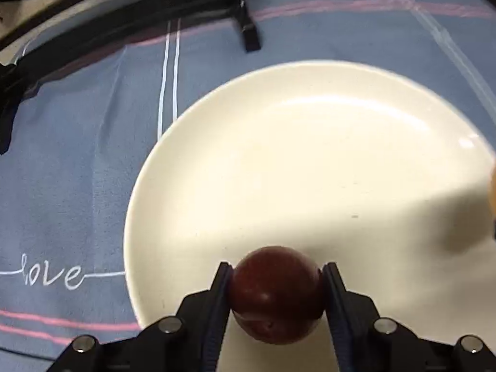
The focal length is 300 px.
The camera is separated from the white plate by twenty-one centimetres.
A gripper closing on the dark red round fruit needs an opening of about three centimetres.
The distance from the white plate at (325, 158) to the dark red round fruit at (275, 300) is thirteen centimetres.
